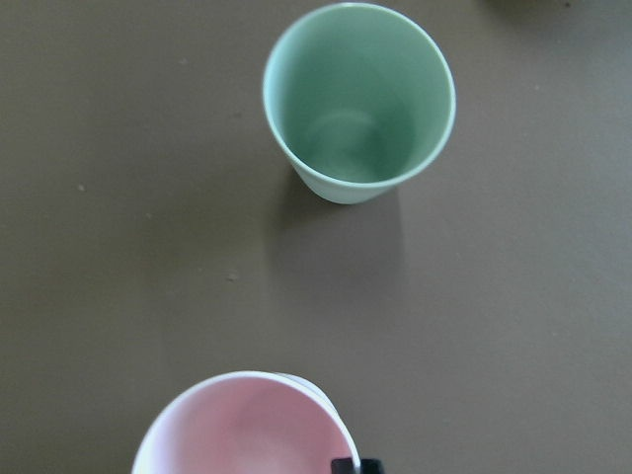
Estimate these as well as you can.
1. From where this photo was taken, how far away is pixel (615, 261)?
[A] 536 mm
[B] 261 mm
B
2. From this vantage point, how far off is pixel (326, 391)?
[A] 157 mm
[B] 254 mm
B
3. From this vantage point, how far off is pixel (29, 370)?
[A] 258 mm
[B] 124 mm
A
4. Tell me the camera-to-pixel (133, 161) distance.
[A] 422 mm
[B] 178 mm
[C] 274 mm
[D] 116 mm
C
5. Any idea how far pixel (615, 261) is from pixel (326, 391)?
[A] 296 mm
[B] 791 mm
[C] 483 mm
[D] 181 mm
D
